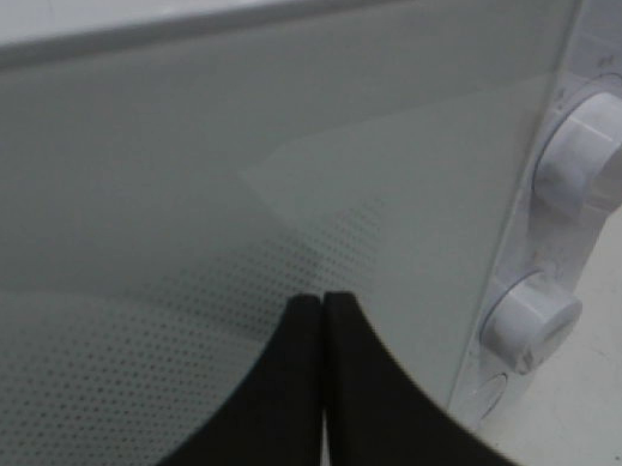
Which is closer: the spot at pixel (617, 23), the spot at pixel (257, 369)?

The spot at pixel (257, 369)

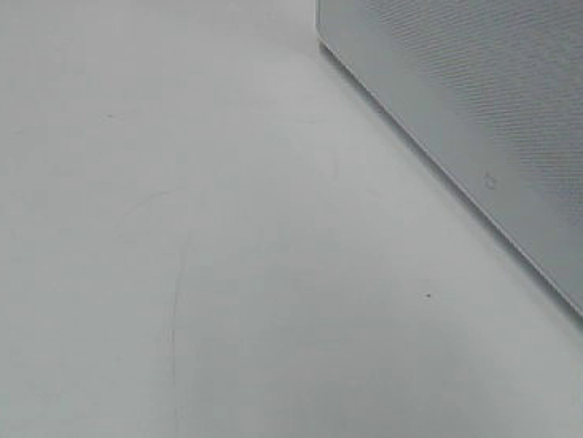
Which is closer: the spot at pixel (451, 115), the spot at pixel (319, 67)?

The spot at pixel (451, 115)

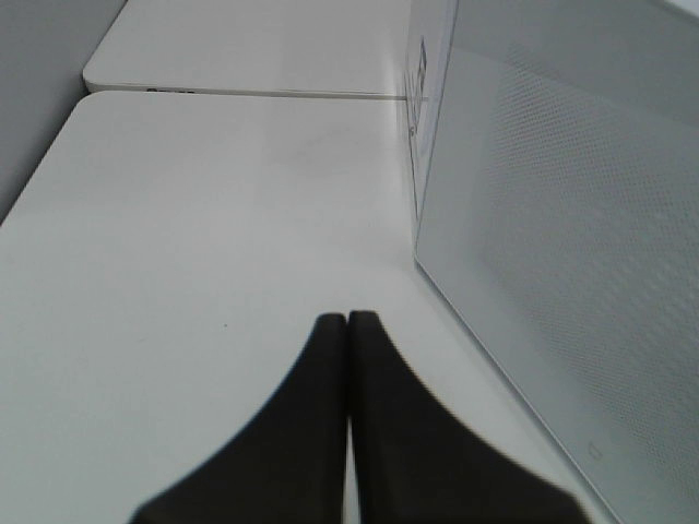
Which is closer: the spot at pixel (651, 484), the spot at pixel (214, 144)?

The spot at pixel (651, 484)

